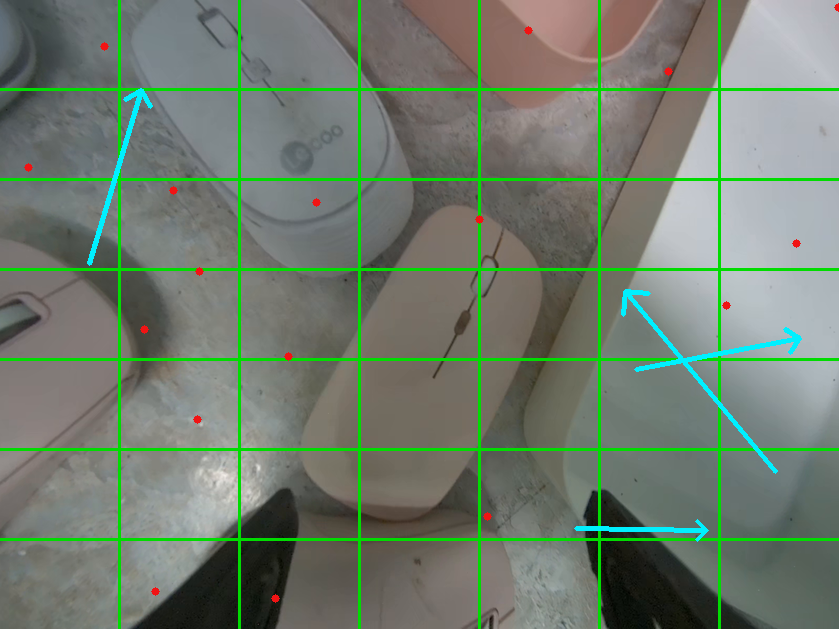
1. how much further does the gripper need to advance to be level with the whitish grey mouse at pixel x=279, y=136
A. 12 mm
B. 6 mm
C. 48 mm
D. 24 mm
C.
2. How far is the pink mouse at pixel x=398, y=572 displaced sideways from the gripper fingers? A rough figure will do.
12 mm left
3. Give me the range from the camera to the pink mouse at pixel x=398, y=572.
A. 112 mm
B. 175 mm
A.
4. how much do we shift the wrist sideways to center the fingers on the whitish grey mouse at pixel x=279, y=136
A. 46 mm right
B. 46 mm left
B.
